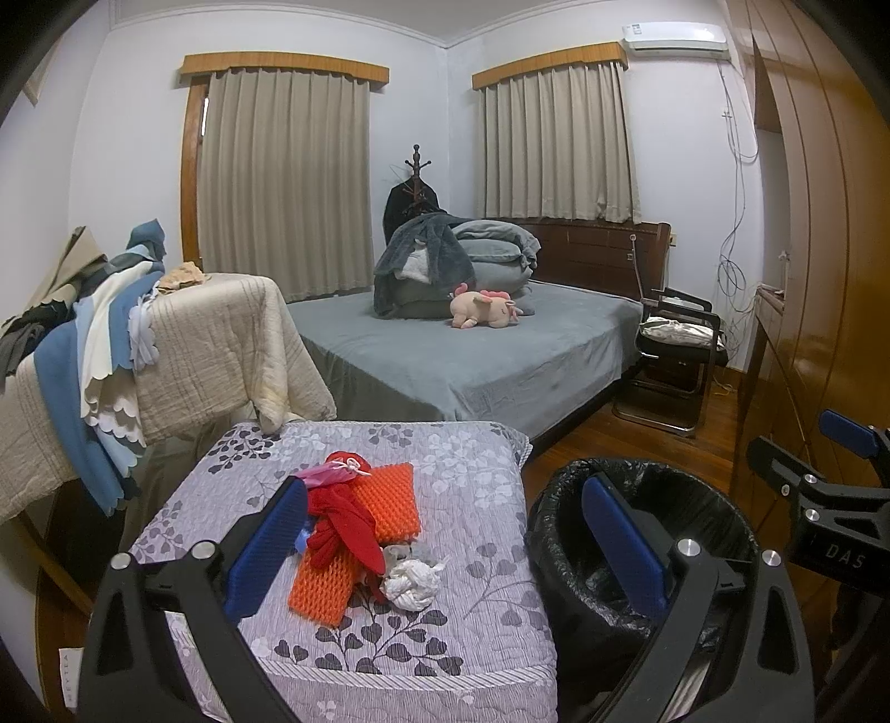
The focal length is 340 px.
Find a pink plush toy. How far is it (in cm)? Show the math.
Location: (471, 307)
Edge pixels: (450, 306), (514, 305)
Span in the image = √((514 - 450)² + (306 - 305)²) = 64 px
Physical span ≈ 28.1 cm
Depth = focal length · physical span / span in the image = 340 · 28.1 / 64 = 149.3 cm
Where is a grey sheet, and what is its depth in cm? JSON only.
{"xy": [527, 375], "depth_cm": 111.3}
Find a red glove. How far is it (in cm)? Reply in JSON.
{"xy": [344, 520], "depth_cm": 32.0}
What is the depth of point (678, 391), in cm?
170.1
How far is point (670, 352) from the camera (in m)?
1.33
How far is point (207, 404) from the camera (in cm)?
59.0
